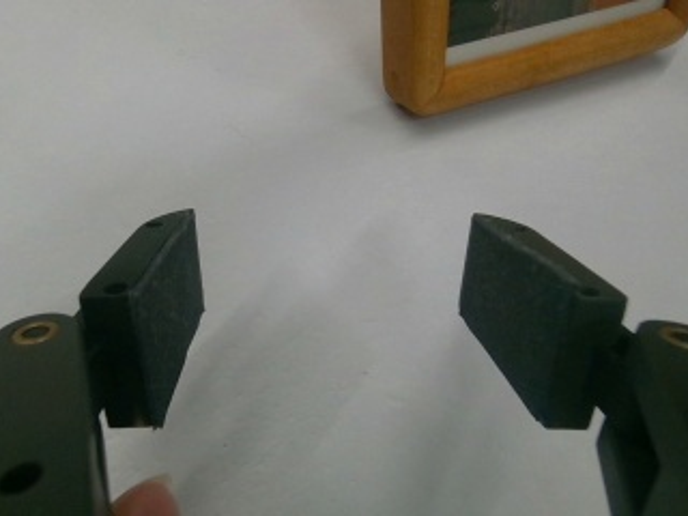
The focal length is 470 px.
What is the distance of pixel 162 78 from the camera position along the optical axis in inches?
6.57

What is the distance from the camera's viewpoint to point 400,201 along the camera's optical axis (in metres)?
0.154

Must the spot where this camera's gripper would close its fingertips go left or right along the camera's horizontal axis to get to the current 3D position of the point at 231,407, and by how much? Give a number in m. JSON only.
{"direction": "left", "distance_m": 0.024}

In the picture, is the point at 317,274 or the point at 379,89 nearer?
the point at 317,274

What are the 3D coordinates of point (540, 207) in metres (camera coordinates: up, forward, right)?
(0.017, 0.159, 0.064)

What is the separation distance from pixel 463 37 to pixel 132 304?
5.19 inches

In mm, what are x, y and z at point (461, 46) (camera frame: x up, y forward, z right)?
(67, 152, 37)

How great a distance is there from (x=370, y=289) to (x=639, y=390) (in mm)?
78

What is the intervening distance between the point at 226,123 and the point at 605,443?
140 millimetres

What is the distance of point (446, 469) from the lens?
11.7 cm

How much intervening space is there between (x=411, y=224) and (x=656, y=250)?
78mm

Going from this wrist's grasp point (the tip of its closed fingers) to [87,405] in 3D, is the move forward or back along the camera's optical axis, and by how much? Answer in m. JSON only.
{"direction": "back", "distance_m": 0.053}

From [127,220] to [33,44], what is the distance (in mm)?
93

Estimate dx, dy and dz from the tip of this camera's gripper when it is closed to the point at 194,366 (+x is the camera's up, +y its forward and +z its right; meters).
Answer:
(-0.033, 0.013, -0.034)

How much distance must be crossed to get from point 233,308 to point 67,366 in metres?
0.070

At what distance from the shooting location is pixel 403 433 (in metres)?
0.120

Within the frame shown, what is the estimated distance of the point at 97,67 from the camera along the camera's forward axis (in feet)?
0.543

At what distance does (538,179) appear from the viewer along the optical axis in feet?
0.540

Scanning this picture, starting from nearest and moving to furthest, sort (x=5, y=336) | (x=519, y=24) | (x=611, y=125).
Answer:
(x=5, y=336) → (x=519, y=24) → (x=611, y=125)

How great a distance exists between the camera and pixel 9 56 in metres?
0.163

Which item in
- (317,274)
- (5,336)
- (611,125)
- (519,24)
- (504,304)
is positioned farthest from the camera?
(611,125)

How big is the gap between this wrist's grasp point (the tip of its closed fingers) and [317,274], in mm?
32

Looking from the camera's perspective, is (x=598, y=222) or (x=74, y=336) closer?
(x=74, y=336)

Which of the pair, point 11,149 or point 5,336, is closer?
point 5,336

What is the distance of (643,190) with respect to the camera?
16.8 cm

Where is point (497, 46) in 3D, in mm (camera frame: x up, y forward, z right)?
(70, 159, 50)

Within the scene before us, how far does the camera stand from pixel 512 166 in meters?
0.166
